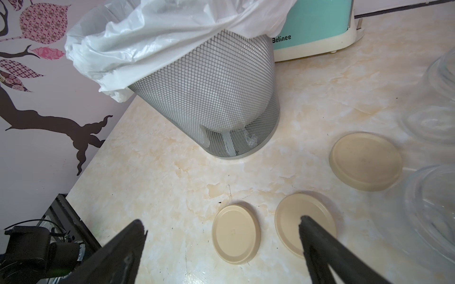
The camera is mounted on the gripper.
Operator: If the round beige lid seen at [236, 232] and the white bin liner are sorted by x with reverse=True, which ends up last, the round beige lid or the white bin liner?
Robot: The white bin liner
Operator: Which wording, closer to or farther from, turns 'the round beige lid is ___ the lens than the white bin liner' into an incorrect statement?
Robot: Closer to
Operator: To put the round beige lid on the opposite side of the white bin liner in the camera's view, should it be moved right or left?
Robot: Left
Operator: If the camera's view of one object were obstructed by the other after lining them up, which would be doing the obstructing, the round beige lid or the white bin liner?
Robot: The white bin liner
